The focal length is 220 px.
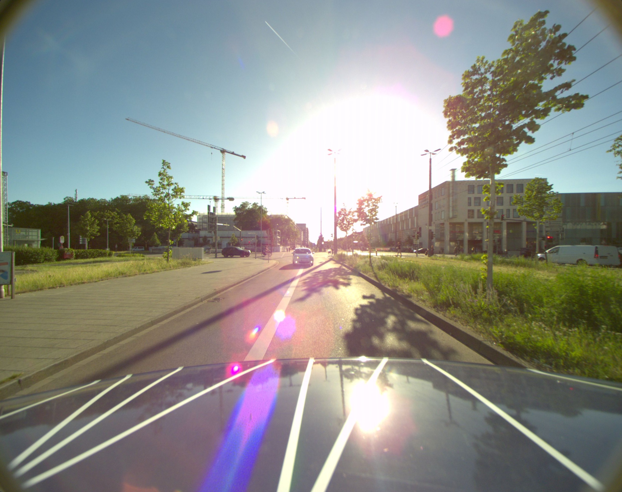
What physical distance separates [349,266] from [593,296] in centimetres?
1180

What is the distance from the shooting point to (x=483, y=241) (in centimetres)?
6260

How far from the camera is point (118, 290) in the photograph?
309 inches

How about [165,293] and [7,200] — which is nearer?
[165,293]

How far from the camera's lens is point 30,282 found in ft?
25.9

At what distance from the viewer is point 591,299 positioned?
11.7 feet

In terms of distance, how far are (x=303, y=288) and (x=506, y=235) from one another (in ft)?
252

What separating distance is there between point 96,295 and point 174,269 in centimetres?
662

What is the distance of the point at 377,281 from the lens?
925cm

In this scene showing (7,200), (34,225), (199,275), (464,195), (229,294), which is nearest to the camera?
(229,294)

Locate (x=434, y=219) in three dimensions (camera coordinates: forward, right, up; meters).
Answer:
(69.82, 39.21, 9.27)

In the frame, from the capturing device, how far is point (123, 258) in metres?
25.5

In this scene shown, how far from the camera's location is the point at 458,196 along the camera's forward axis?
206ft

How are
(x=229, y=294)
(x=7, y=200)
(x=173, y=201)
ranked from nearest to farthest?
(x=229, y=294) < (x=173, y=201) < (x=7, y=200)

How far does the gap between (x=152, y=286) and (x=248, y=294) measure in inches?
162

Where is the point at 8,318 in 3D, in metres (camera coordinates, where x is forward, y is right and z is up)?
(4.80, -6.68, -1.54)

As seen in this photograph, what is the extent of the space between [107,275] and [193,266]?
6.13m

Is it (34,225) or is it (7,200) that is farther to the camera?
(34,225)

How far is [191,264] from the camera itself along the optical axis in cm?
1633

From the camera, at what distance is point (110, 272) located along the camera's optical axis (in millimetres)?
10444

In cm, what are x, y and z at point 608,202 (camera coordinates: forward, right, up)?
(6230, 8441, 1295)

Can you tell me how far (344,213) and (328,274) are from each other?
41.5 ft

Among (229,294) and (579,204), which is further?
(579,204)
